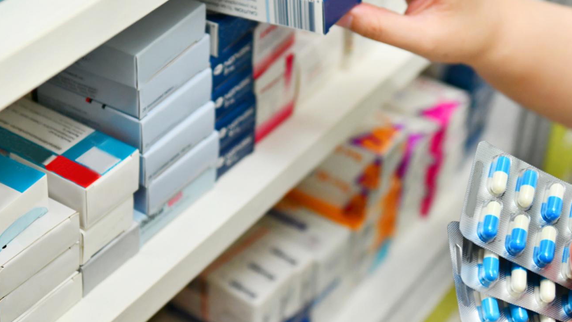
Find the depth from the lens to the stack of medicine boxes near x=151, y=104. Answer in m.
0.731
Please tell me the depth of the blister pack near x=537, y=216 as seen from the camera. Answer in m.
0.691
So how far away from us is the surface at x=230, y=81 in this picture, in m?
0.806
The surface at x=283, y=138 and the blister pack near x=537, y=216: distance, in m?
0.228
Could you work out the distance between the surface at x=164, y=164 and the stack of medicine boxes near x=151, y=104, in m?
0.044
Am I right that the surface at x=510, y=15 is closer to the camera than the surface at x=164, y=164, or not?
no
